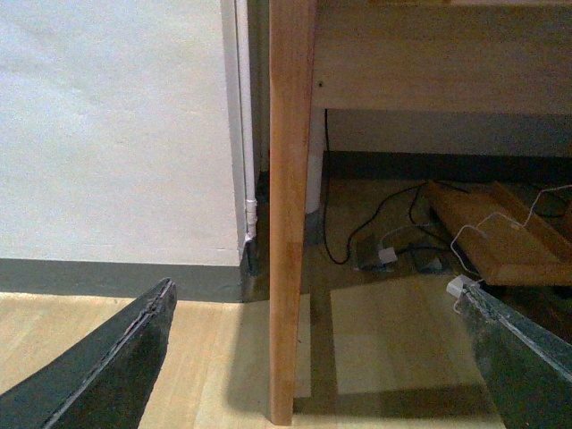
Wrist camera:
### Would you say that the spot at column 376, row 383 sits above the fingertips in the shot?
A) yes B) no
B)

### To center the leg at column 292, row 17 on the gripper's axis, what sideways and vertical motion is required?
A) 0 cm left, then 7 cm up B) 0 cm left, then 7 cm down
A)

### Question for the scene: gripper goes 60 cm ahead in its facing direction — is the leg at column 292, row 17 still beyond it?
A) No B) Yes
A)

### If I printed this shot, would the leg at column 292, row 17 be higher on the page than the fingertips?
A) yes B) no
A)

